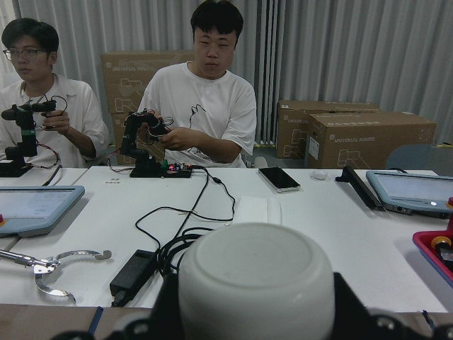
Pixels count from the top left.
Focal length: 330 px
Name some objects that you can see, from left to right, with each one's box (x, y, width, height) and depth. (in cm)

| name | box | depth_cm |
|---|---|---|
| blue-gray tablet device | [0, 186, 85, 51] | 81.7 |
| metal claw tool | [0, 250, 111, 53] | 65.1 |
| cardboard box | [101, 50, 92, 115] | 267.5 |
| black power adapter | [110, 249, 47, 58] | 64.5 |
| white tissue | [232, 196, 50, 29] | 89.2 |
| black smartphone | [258, 166, 42, 27] | 105.5 |
| cardboard box | [277, 100, 102, 59] | 292.0 |
| cardboard box | [307, 112, 129, 57] | 252.9 |
| black plastic bar | [336, 166, 48, 44] | 101.7 |
| blue-gray tablet device | [366, 171, 87, 47] | 91.4 |
| red plastic tray | [413, 230, 40, 57] | 72.1 |

